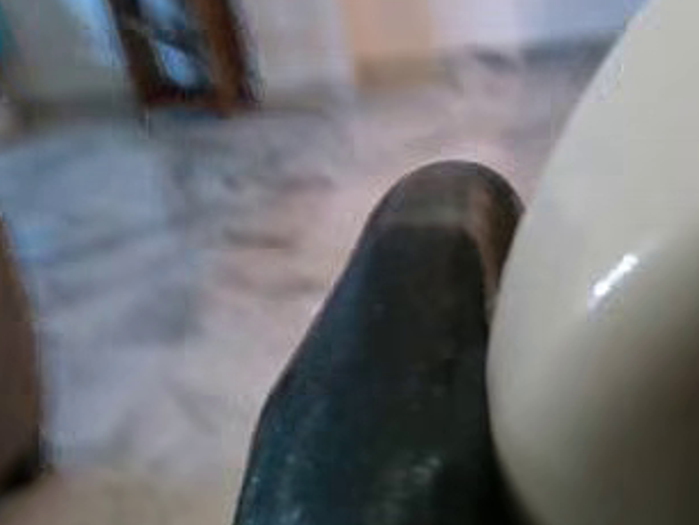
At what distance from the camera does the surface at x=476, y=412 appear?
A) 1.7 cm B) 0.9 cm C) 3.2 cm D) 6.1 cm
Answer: D) 6.1 cm
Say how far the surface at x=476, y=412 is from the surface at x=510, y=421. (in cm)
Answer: 0.3 cm
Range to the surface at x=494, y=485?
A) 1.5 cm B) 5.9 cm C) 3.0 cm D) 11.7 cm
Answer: B) 5.9 cm
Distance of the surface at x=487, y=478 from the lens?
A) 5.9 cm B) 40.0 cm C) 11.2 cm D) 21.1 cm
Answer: A) 5.9 cm
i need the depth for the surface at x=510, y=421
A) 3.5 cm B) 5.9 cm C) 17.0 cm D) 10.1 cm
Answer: B) 5.9 cm
